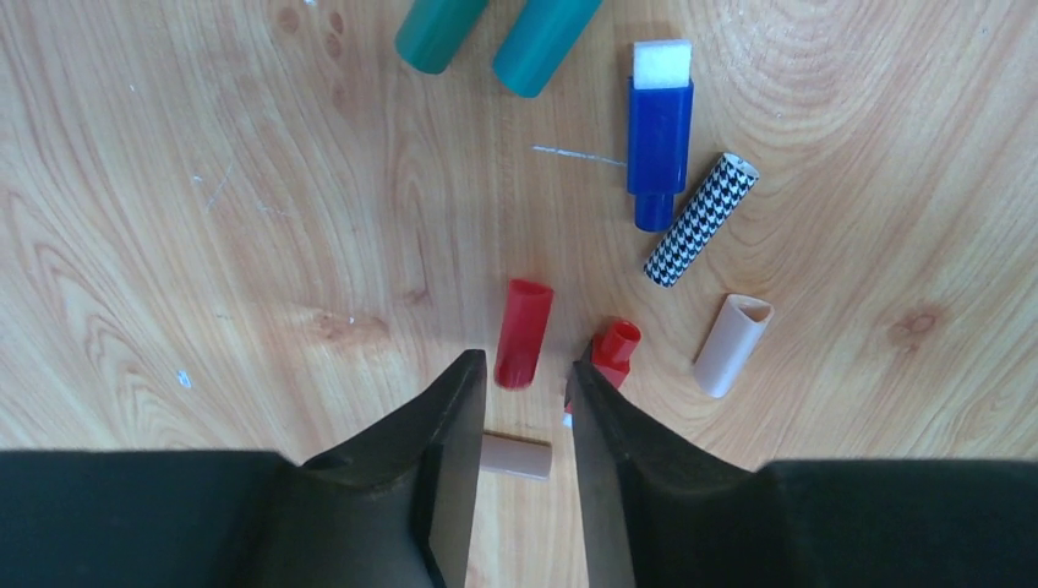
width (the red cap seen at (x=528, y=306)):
1.3 cm
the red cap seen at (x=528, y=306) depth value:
14.9 cm
